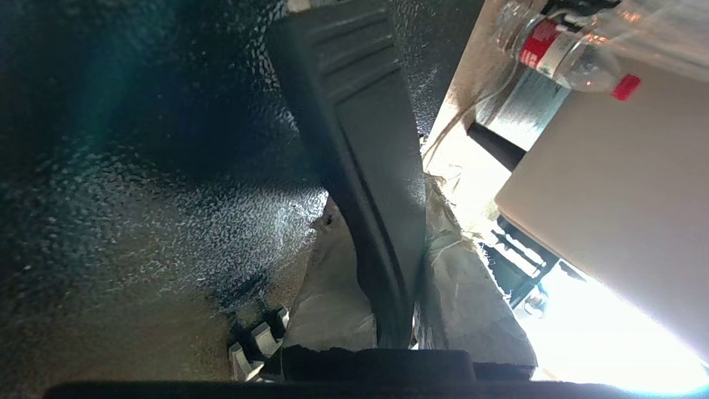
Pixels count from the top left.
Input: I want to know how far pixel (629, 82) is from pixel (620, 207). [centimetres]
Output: 19.1
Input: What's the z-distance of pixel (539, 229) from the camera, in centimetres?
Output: 63.2
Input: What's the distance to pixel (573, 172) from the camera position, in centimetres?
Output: 58.6
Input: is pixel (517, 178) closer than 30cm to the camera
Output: No.
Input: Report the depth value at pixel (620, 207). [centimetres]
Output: 54.2
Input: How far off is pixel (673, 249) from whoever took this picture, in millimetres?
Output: 503
